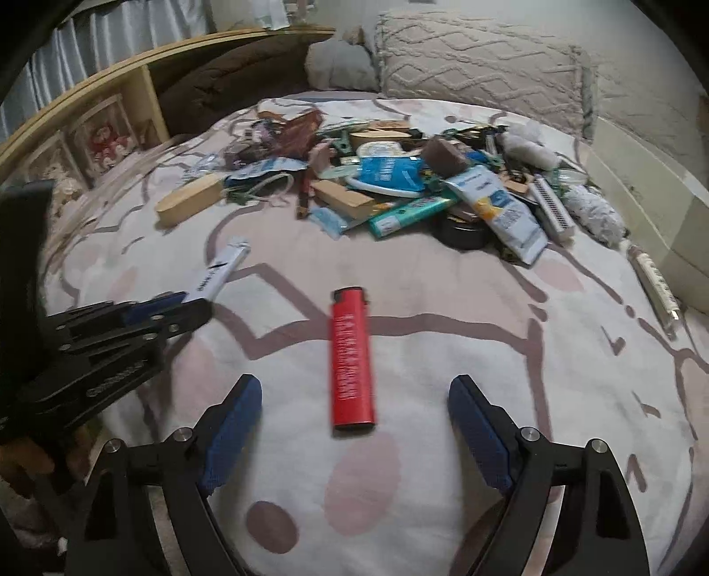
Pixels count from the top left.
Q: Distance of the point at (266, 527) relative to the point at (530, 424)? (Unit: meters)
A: Approximately 0.123 m
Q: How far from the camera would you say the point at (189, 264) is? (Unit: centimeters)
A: Approximately 19.6 cm
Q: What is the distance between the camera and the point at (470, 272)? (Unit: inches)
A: Approximately 6.8 in
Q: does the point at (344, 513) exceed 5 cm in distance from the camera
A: Yep
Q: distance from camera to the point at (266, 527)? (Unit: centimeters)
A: Approximately 8.0 cm
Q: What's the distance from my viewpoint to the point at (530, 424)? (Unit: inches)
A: Approximately 3.8 in
